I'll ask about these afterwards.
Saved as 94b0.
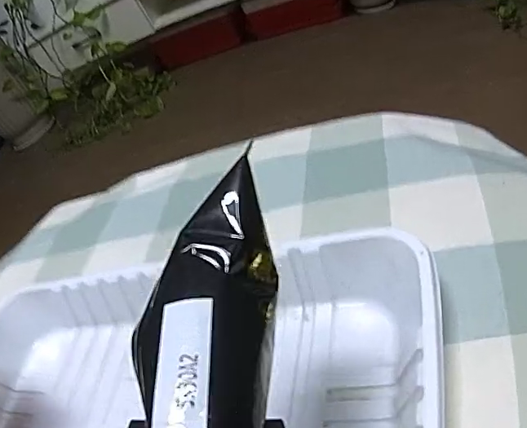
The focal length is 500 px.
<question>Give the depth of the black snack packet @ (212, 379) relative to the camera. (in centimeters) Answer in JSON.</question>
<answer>{"result_cm": 9.9}</answer>
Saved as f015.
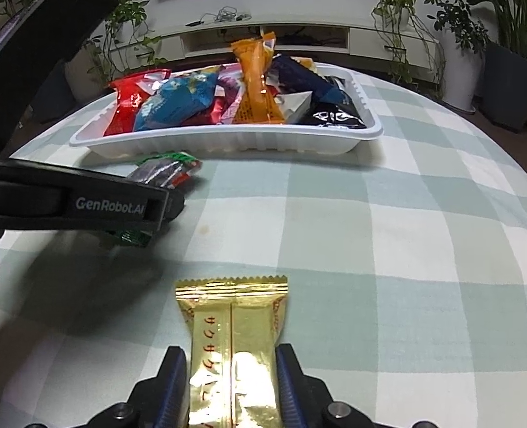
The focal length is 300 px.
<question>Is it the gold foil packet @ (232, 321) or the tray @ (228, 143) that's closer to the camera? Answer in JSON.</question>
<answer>{"result": "gold foil packet"}</answer>
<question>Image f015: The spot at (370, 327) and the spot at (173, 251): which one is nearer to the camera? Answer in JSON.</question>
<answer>{"result": "spot at (370, 327)"}</answer>
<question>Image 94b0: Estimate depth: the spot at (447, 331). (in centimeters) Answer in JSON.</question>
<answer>{"result_cm": 19.6}</answer>
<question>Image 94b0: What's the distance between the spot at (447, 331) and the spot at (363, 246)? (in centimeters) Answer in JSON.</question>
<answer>{"result_cm": 5.1}</answer>
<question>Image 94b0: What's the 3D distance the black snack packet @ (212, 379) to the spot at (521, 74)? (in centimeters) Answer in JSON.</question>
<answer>{"result_cm": 124.3}</answer>
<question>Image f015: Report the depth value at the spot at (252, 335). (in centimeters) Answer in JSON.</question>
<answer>{"result_cm": 10.2}</answer>
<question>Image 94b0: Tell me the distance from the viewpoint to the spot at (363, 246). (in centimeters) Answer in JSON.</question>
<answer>{"result_cm": 20.9}</answer>
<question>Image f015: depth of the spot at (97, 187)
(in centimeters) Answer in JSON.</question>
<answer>{"result_cm": 9.5}</answer>
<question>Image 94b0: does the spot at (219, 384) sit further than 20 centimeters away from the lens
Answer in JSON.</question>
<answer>{"result": false}</answer>
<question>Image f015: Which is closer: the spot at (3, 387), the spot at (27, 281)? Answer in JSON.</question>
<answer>{"result": "spot at (3, 387)"}</answer>
